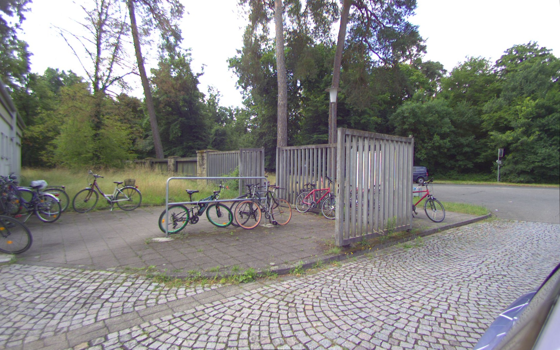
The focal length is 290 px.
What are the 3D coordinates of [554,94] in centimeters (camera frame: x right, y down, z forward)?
(3486, -926, 3621)

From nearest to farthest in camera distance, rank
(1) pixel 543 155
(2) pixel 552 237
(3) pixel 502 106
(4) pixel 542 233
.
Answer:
(2) pixel 552 237, (4) pixel 542 233, (1) pixel 543 155, (3) pixel 502 106

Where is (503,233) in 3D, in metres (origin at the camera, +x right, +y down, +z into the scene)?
(5.95, 1.56, 7.57)

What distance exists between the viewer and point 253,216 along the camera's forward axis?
7.08 meters

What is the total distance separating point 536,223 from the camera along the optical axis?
29.5 feet

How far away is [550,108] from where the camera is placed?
116 feet

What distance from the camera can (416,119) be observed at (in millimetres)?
38595

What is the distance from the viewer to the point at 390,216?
6.24 meters

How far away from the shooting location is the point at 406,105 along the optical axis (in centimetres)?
3889

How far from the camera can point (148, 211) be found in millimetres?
8614

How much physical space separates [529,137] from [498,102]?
7.23 metres

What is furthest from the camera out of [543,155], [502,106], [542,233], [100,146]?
[502,106]

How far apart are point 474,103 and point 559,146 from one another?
1535 cm

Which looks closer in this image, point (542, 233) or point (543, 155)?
point (542, 233)

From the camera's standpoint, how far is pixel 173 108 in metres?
48.2

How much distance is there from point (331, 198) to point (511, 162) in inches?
1629

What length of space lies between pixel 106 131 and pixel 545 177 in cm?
4893

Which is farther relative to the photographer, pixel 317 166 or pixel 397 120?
pixel 397 120

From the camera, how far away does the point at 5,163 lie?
470 inches

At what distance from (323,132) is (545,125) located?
86.2ft

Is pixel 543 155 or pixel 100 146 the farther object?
pixel 543 155

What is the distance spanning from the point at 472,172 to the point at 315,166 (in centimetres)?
4333

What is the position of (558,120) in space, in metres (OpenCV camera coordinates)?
(33.34, -5.81, 34.20)
